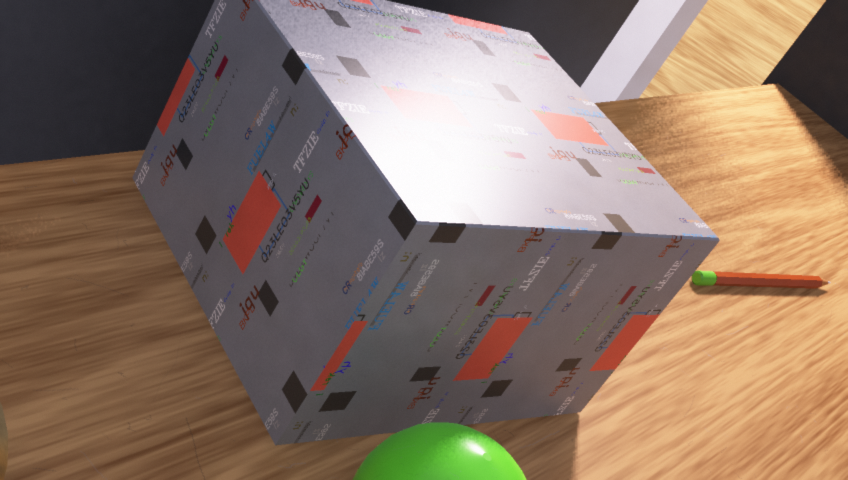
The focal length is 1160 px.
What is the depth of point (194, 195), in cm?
41.9
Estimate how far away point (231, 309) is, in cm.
39.9
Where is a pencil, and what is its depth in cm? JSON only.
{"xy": [756, 280], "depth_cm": 66.9}
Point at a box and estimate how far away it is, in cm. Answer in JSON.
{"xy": [407, 218], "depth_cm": 33.4}
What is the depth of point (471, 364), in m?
0.406
